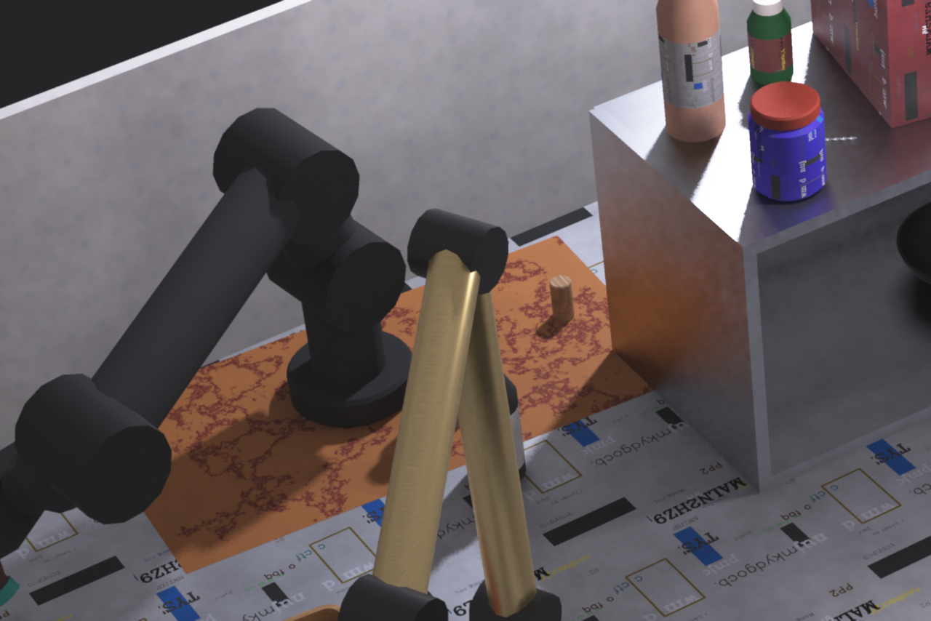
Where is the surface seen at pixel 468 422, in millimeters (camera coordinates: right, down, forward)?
(3, 98, 3064)

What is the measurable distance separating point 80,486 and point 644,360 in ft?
2.327

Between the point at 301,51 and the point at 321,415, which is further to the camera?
the point at 301,51

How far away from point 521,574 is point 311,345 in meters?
0.533

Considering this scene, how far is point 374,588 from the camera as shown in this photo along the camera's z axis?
2.705 meters

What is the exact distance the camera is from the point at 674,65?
340.0 cm

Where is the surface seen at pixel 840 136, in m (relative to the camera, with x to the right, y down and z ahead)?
(0.367, -0.171, 3.430)

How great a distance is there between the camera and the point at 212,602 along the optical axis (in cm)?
343.1

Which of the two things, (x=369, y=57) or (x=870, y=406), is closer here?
(x=870, y=406)

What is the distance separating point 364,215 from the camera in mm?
4187

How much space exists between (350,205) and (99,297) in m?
0.648

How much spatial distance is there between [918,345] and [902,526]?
0.271 m

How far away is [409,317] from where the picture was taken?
12.380ft

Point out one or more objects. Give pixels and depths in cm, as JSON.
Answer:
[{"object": "cylinder", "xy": [561, 298], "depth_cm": 371.9}]

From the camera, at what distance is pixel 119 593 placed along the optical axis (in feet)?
11.341

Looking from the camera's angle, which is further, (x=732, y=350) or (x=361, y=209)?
(x=361, y=209)

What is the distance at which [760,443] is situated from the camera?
135.55 inches

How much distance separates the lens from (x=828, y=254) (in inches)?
148.08
